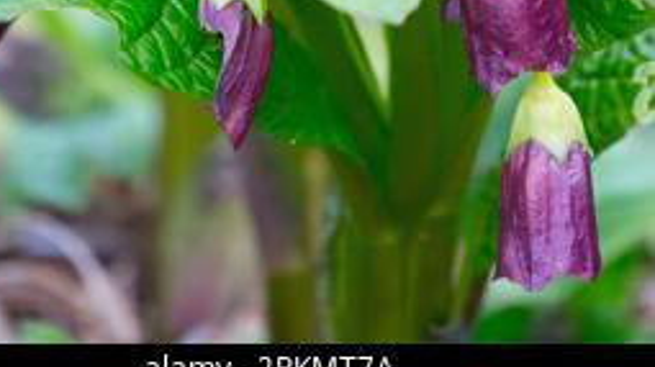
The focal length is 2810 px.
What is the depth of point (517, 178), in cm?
41.5
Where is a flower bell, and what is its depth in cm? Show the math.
Location: (548, 193)
Edge pixels: (540, 288), (545, 73)
Span in the image = √((545 - 540)² + (288 - 73)²) = 215 px
Physical span ≈ 3.2 cm
Depth = focal length × physical span / span in the image = 2810 × 3.2 / 215 = 41.8 cm
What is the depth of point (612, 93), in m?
0.477
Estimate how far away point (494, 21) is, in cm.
39.8
